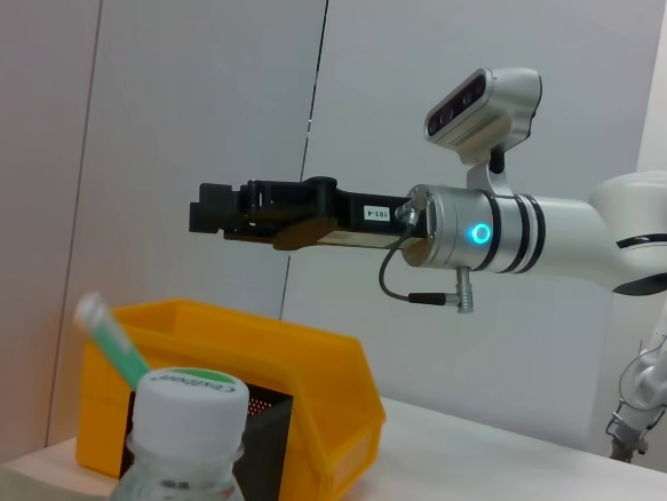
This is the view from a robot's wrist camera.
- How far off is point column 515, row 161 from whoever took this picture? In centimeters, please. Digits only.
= 85.8
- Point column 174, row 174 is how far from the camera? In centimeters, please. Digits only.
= 68.1
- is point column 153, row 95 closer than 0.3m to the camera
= No
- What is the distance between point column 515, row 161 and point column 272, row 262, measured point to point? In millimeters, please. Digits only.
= 336
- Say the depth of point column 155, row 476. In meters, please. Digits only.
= 0.185
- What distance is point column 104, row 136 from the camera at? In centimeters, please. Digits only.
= 57.7
